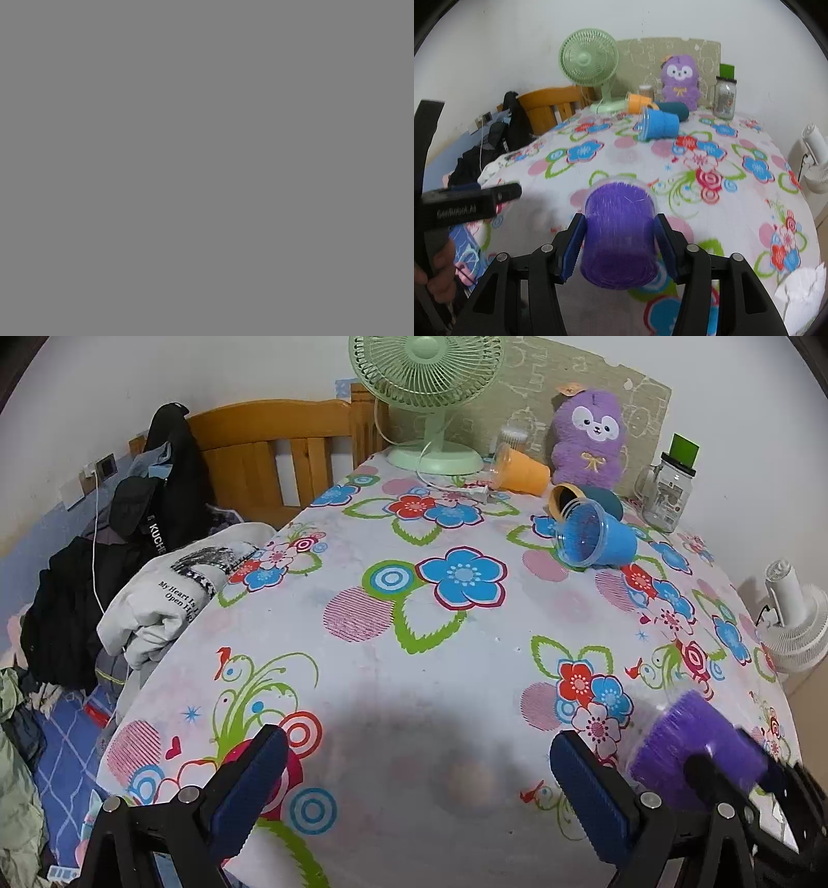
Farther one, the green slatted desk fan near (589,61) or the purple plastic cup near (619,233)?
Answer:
the green slatted desk fan
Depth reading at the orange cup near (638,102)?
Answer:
approx. 17.9in
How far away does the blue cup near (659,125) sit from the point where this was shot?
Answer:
approx. 11.9in
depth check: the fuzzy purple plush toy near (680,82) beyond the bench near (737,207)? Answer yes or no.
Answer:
yes
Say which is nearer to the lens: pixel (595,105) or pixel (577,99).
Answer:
pixel (595,105)
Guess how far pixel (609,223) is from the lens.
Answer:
approx. 4.0in
